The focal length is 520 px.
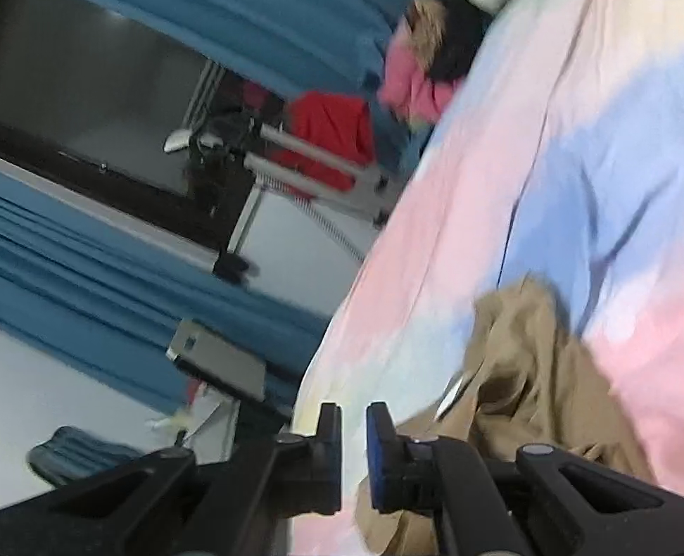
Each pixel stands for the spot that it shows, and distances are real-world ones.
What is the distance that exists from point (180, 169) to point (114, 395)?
102.4cm

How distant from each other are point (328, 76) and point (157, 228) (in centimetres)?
94.1

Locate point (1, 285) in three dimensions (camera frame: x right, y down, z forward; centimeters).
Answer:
(-149.5, 2.4, 194.7)

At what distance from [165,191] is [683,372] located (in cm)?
208.3

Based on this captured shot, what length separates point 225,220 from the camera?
205.8 centimetres

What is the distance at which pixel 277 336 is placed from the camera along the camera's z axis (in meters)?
2.016

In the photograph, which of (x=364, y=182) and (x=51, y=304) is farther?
(x=51, y=304)

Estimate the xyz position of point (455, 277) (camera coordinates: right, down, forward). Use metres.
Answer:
(0.125, -0.001, 0.566)

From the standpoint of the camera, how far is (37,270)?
6.302 ft

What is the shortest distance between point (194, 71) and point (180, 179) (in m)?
0.450

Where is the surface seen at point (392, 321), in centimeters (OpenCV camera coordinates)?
(6.7, 5.8, 69.9)

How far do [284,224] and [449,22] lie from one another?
100.5cm

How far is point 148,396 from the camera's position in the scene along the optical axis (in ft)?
7.117

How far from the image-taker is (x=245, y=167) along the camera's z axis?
4.300 ft

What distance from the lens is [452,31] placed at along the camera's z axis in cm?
120.4

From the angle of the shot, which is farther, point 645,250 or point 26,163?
point 26,163

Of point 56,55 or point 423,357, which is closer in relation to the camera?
point 423,357

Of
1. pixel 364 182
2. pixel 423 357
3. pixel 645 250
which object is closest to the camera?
pixel 645 250

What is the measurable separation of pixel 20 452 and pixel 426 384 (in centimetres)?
175.4

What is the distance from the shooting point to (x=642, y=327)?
0.993 feet

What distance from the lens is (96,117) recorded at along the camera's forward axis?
1916mm

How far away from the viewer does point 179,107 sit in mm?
1915

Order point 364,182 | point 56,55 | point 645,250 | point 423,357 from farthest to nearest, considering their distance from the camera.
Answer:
point 56,55
point 364,182
point 423,357
point 645,250
